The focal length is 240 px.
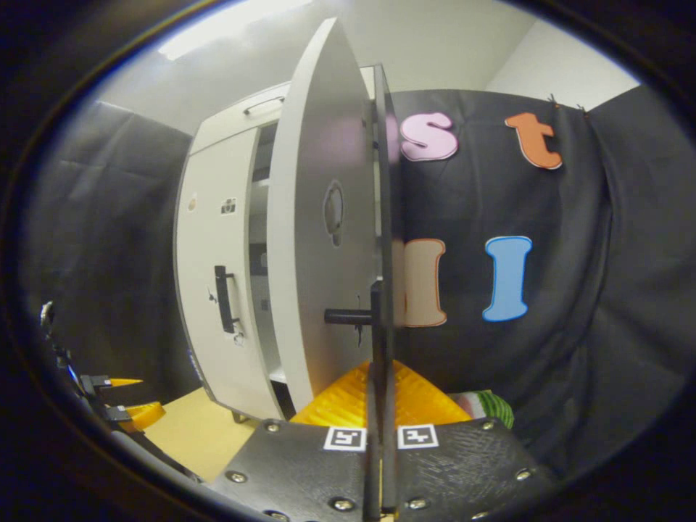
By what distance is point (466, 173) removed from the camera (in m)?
0.605

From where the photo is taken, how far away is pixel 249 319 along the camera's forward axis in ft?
1.392

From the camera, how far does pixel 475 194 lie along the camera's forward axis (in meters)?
0.600

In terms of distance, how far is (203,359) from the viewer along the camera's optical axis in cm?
49.8

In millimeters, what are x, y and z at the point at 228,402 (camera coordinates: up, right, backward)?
(-468, -381, -506)

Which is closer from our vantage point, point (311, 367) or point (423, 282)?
point (311, 367)

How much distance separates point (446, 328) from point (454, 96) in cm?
96.4

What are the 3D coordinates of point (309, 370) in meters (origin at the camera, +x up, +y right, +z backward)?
(-0.065, -0.022, -0.111)

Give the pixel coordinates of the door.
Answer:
(320, 246)

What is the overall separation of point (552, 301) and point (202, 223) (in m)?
1.014

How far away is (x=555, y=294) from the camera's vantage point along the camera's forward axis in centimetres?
51.4

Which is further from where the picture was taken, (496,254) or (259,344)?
(496,254)

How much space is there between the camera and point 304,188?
115mm

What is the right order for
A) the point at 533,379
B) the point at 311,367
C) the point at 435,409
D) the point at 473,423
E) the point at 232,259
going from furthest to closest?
the point at 533,379 → the point at 232,259 → the point at 311,367 → the point at 435,409 → the point at 473,423

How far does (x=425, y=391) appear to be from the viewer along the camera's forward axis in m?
0.095

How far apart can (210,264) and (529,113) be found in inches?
43.82

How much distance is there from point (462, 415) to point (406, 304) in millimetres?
668

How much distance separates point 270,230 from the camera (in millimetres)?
112
